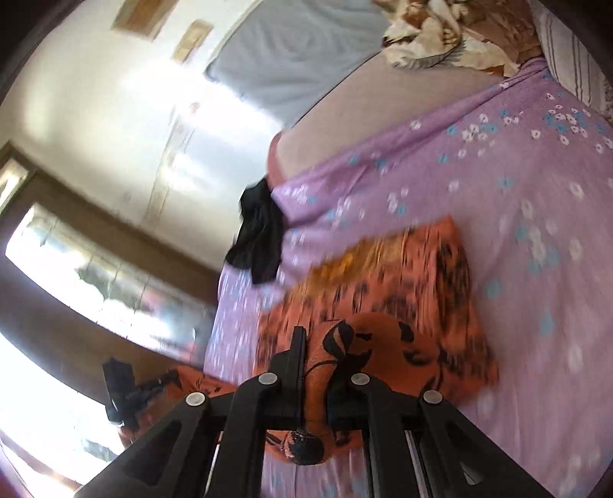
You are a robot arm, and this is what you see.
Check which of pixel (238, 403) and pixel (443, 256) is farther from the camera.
Pixel (443, 256) is further away.

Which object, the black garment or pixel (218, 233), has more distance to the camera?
That's pixel (218, 233).

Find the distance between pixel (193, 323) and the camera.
The camera is 44.3 inches from pixel (193, 323).

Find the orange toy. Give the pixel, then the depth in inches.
There isn't an orange toy in this view.

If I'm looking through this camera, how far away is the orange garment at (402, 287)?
11.2 inches, roughly.

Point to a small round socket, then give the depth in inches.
The camera can't see the small round socket from here.

